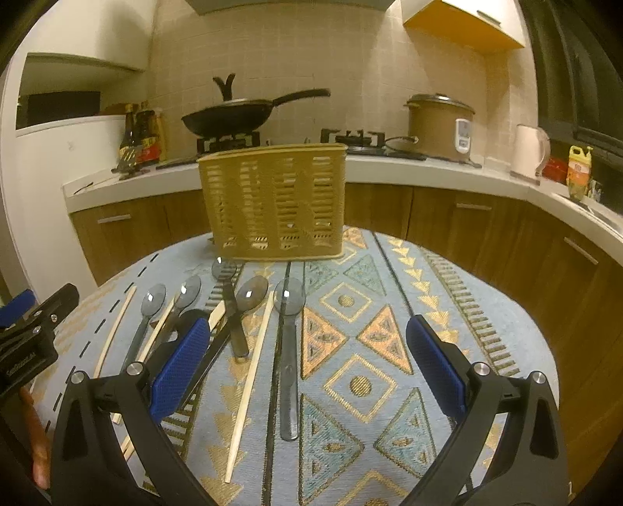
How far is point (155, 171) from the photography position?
497 mm

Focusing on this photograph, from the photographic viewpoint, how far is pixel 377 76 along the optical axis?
835mm

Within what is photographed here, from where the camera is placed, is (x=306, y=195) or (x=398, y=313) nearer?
(x=398, y=313)

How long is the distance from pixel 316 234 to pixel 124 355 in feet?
0.885

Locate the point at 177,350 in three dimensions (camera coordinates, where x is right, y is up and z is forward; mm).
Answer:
(-49, -36, 74)

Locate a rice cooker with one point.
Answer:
(440, 125)

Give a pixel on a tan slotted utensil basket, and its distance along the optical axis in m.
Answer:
(275,202), 0.282 m

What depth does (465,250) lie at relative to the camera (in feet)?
2.000

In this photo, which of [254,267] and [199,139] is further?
[199,139]

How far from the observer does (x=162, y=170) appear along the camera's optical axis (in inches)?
19.19

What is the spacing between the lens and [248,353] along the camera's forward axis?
19.1cm

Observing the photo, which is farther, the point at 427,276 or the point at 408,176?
the point at 408,176

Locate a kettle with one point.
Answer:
[530,152]

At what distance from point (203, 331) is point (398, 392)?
0.147m

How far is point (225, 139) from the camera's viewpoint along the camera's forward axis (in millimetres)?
693

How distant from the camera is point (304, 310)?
0.239 metres

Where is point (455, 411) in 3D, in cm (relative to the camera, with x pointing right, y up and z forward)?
(4.8, -5.2, 5.5)

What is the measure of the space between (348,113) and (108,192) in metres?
0.960

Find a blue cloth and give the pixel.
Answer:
(389,350)

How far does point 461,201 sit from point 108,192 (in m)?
0.923

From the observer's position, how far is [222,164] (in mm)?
259
